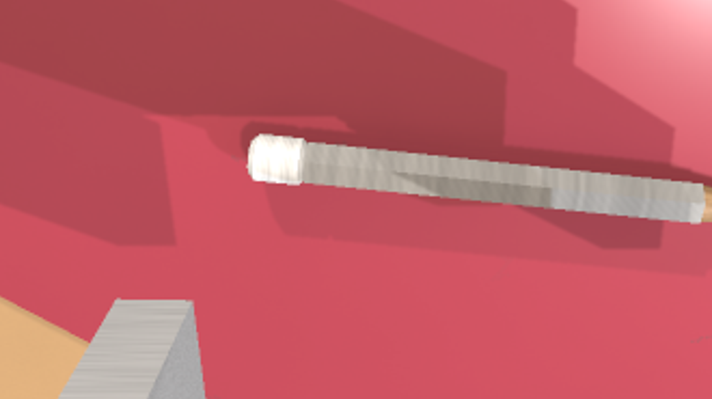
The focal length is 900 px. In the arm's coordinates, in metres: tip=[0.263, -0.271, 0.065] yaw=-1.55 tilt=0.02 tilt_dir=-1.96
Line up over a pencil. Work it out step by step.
Pencil: pixel (497, 182)
Spot straight below the gripper: (466, 224)
Error right in the image ≈ 0.004 m
Error up in the image ≈ 0.013 m
Image right, in the arm's axes = (cos(yaw), sin(yaw)) = (cos(-1.55), sin(-1.55)) = (0.021, -1.000)
Image up, in the arm's axes = (-sin(yaw), cos(yaw)) = (1.000, 0.021)
Move = error right · image right + error up · image up = 0.004 · (0.021, -1.000) + 0.013 · (1.000, 0.021) = (0.013, -0.004) m
Goal = tip + move = (0.263, -0.271) + (0.013, -0.004) = (0.276, -0.275) m
Length of the move = √(0.013² + (-0.004)²) = 0.014 m
Already lined up (within 0.02 m)? 0.014 < 0.02, so yes
